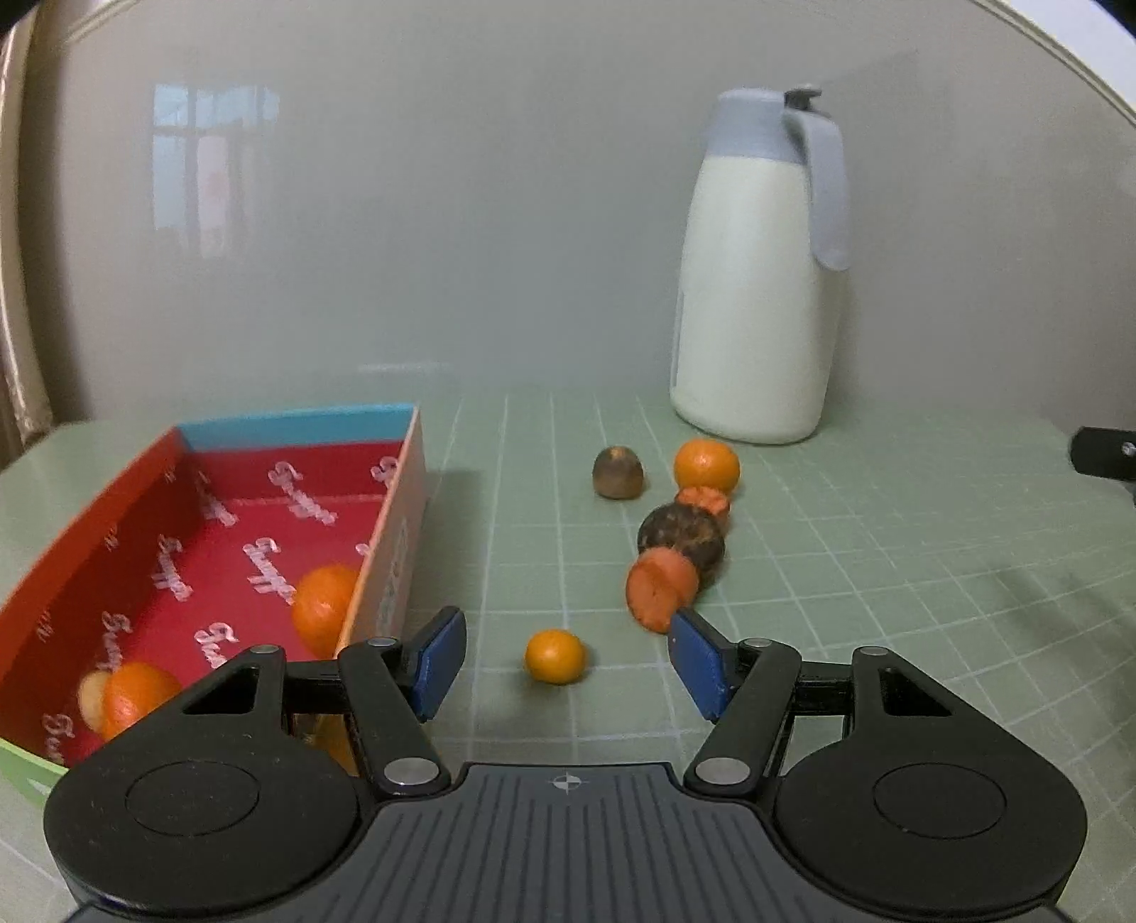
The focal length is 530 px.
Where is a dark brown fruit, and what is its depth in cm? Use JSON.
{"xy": [683, 537], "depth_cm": 24.5}
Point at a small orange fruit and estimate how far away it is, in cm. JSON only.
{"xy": [554, 656], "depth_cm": 19.1}
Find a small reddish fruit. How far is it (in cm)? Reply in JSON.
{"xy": [704, 500], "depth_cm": 27.5}
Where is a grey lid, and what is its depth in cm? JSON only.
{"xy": [750, 126], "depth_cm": 28.6}
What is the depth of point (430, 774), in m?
0.06
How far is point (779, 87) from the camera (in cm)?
35.6
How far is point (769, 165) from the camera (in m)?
0.29
